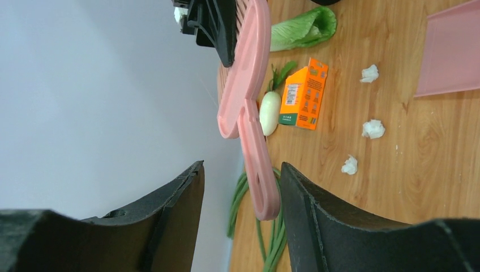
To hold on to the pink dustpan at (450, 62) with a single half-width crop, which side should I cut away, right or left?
left
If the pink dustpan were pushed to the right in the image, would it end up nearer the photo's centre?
no
